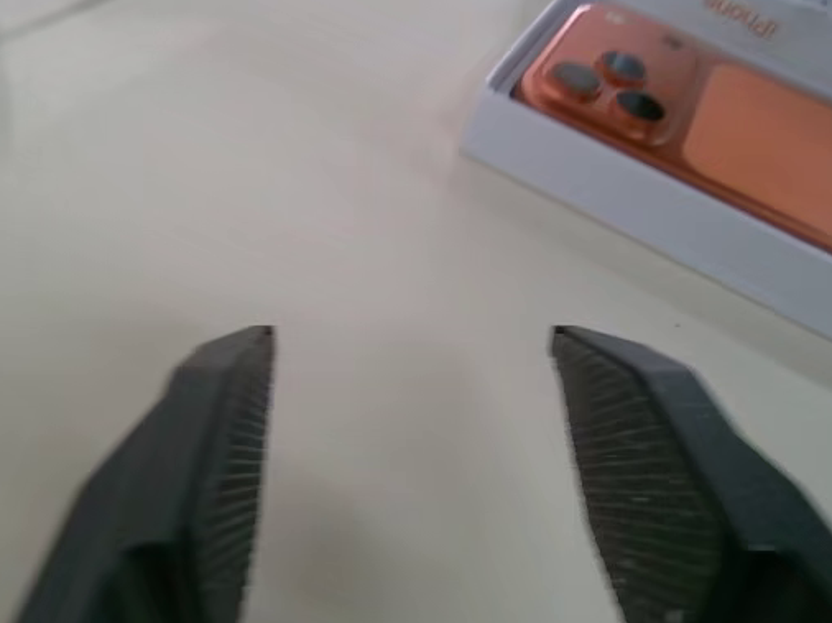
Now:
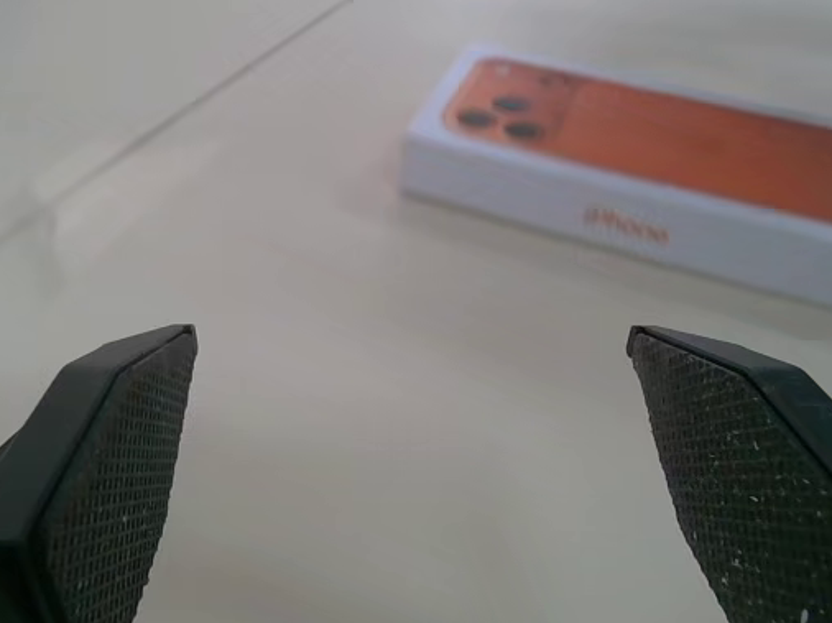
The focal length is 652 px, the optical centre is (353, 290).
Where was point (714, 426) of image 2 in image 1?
on the gripper
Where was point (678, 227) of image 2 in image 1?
[826, 276]
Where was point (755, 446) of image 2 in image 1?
on the gripper
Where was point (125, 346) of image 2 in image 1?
on the gripper
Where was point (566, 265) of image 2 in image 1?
[665, 296]
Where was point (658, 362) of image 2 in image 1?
on the gripper
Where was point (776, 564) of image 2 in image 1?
on the gripper
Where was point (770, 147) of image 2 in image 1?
out of view
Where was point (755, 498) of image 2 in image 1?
on the gripper
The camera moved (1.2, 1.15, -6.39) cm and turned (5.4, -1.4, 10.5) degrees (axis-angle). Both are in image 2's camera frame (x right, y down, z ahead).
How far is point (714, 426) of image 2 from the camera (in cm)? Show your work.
Same point in image 1: it moves with the camera, so can't triangulate
Depth ≈ 8.0 cm
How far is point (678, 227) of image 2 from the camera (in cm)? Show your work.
Same point in image 1: (826, 276)
Lens distortion: too large to triangulate
Depth ≈ 23.3 cm
